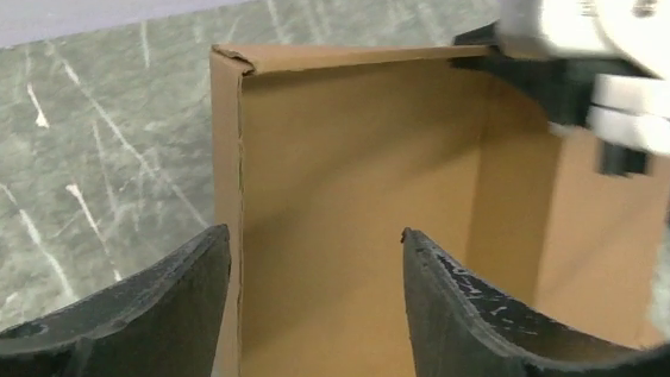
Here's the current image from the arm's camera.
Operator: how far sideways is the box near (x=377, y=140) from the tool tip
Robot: Right: 1.1 inches
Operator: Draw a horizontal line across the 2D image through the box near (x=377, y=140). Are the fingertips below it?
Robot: Yes
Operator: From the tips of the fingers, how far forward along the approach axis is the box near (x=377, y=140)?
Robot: 5.0 inches
